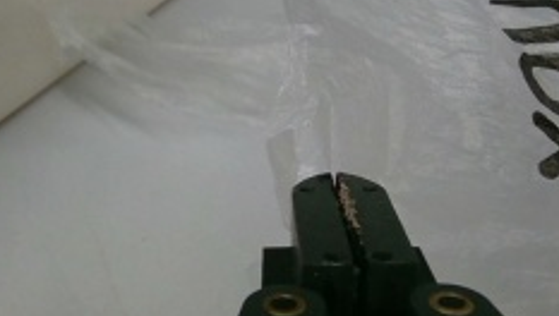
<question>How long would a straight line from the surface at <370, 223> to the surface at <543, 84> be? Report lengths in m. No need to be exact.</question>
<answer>approx. 0.15 metres</answer>
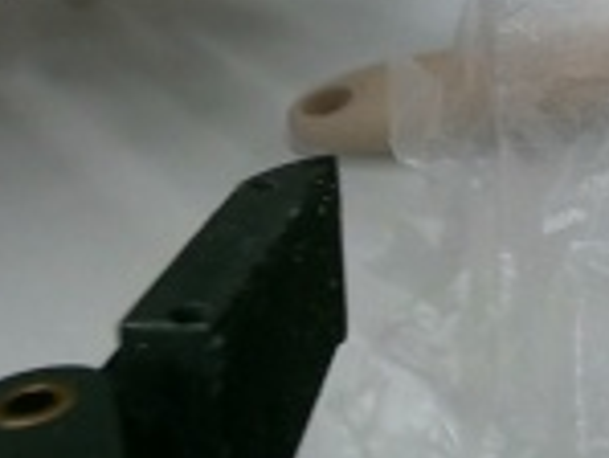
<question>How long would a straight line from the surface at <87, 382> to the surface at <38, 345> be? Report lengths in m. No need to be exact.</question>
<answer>approx. 0.15 metres</answer>
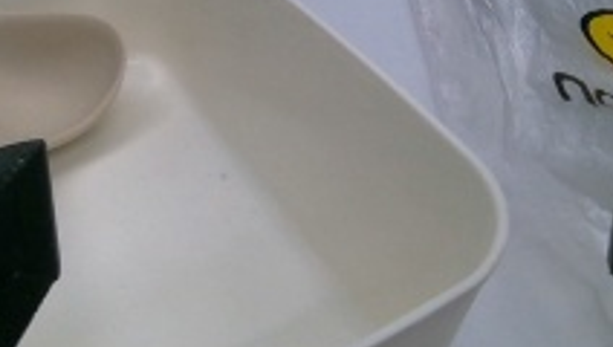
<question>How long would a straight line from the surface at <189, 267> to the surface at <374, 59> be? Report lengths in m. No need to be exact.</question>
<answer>approx. 0.20 metres</answer>
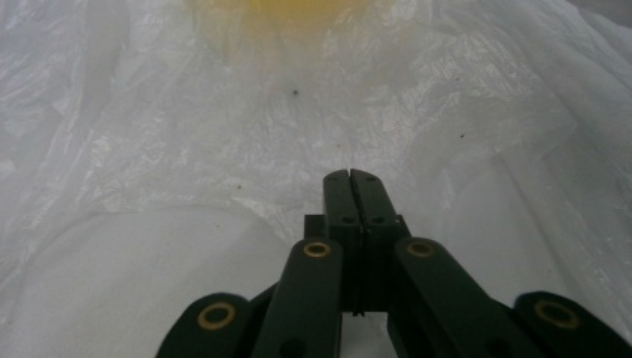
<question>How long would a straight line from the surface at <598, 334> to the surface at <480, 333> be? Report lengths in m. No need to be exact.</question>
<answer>approx. 0.02 metres</answer>
